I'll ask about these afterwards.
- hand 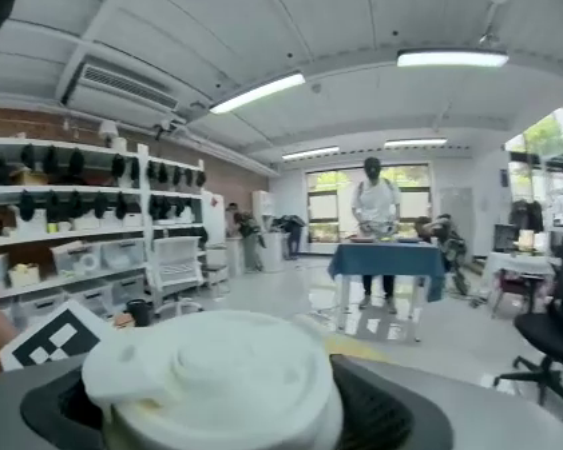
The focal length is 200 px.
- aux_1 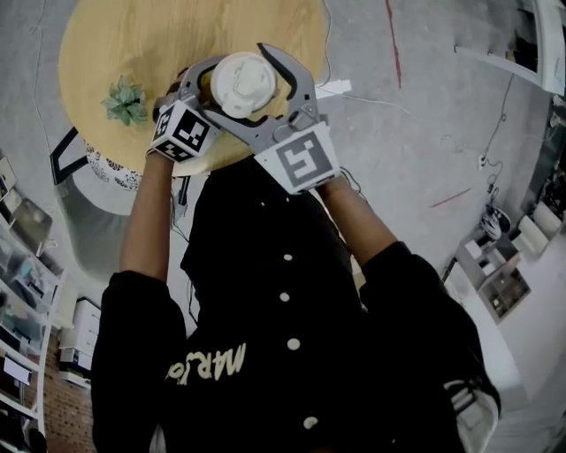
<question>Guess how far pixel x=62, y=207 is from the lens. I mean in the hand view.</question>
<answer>3.8 feet</answer>
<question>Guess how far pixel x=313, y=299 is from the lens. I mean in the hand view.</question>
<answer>8.5 feet</answer>
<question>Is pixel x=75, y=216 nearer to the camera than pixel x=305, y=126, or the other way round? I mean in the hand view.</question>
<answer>pixel x=75, y=216</answer>
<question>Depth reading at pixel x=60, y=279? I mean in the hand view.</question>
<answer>3.5 feet</answer>
